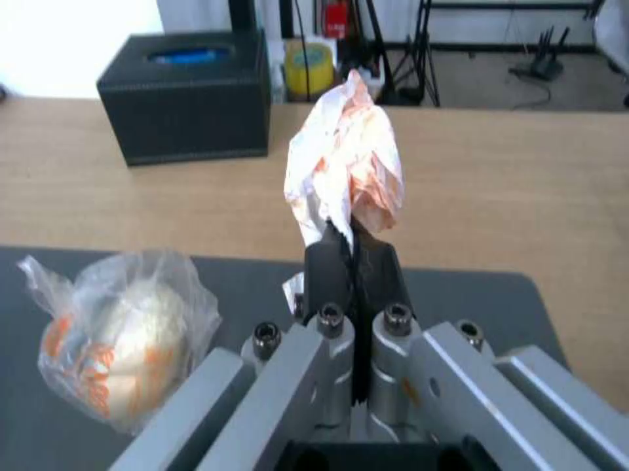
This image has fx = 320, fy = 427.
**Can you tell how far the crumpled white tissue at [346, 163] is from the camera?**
13.4 centimetres.

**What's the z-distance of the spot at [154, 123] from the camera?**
41.7 centimetres.

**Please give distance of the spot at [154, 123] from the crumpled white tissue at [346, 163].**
37.1 centimetres.

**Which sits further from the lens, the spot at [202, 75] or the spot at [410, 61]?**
The spot at [410, 61].

